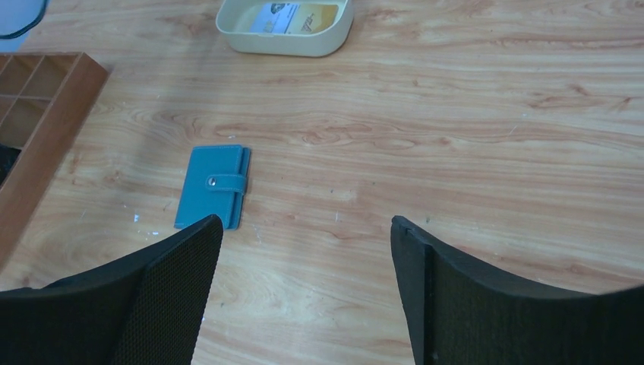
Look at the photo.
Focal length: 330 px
If we only count the gripper's forward direction, how far is the blue card holder at 213,192 from the fingertips? Answer: ~15.3 centimeters
The blue card holder at 213,192: left or right of the hand? Answer: Left
